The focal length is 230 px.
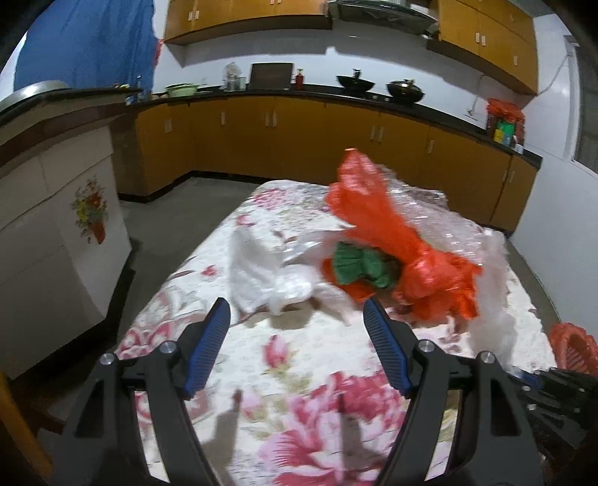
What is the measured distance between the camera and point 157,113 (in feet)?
4.055

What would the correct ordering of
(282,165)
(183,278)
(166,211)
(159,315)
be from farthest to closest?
(282,165)
(166,211)
(183,278)
(159,315)

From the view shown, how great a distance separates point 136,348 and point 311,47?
7.677ft

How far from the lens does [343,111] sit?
136.4 centimetres

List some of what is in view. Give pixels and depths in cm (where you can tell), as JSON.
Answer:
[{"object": "orange plastic bag", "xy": [392, 239], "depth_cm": 20.5}, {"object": "green scrap", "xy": [359, 265], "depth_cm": 23.7}, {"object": "yellow cabinet run", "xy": [299, 138], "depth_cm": 154.0}, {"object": "white plastic bag", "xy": [261, 269], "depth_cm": 22.0}, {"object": "flower decal", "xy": [89, 213]}]

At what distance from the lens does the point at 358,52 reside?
1456 mm

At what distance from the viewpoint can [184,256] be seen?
3.404ft

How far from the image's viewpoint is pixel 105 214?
0.595 metres

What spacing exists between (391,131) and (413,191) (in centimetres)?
142.0

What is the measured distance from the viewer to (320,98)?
1.346m

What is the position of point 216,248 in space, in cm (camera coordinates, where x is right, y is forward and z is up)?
(-11.1, 30.0, -0.6)

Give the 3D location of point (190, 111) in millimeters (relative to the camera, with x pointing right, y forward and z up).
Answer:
(-913, 1552, 1122)

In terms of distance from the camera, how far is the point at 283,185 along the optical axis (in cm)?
48.8

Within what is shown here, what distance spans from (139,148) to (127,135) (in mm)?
166

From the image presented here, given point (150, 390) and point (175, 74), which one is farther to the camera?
point (175, 74)

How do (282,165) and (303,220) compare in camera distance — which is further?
(282,165)

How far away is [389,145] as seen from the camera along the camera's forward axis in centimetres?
141.5

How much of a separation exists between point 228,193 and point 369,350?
165.2cm
